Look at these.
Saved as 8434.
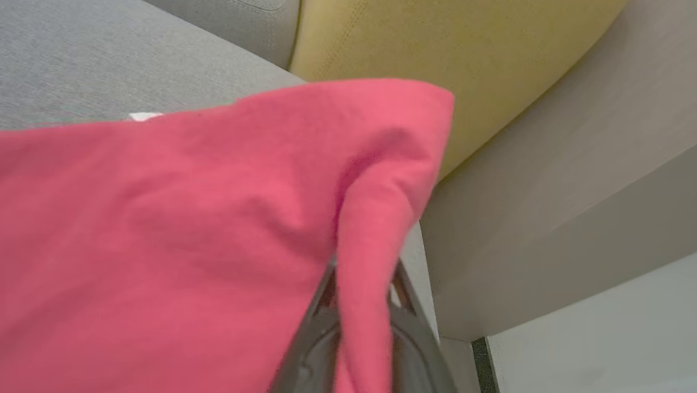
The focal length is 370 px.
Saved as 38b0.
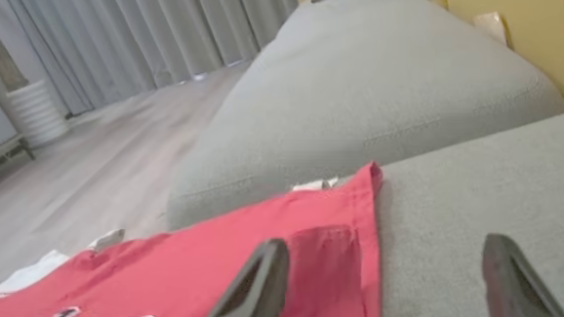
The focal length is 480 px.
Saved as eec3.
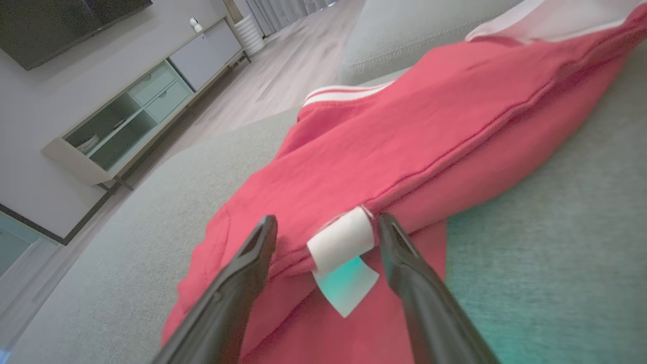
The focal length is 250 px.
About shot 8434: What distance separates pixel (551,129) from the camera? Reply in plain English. Looking through the camera, pixel (551,129) is about 50.5 cm away.
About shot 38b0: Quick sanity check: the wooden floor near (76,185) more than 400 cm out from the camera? no
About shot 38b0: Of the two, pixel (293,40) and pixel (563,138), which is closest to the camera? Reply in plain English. Comparing pixel (293,40) with pixel (563,138), the nearer to the camera is pixel (563,138).
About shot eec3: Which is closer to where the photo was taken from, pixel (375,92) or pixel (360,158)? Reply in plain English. Looking at pixel (375,92) and pixel (360,158), what sits nearer the lens is pixel (360,158).
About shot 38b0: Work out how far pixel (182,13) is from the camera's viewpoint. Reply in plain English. Along the camera's viewing axis, pixel (182,13) is 379.8 cm out.
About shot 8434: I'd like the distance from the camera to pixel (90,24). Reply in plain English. Measured from the camera, pixel (90,24) is 29.9 cm away.
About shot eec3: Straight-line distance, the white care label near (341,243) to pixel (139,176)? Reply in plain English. From the white care label near (341,243) to pixel (139,176) it is 223.7 cm.
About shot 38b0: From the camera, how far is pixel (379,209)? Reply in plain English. Pixel (379,209) sits 32.9 cm from the camera.
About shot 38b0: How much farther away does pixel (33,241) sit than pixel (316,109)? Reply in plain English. How much farther pixel (33,241) is than pixel (316,109) from the camera: 109.3 cm.
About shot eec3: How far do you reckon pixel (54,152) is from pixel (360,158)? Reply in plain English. The Euclidean distance from pixel (54,152) to pixel (360,158) measures 223.6 cm.
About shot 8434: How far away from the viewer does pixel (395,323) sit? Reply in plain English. The distance from the camera to pixel (395,323) comes out to 7.1 cm.
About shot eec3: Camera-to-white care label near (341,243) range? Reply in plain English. From where the picture was taken, the white care label near (341,243) is about 9.8 cm away.
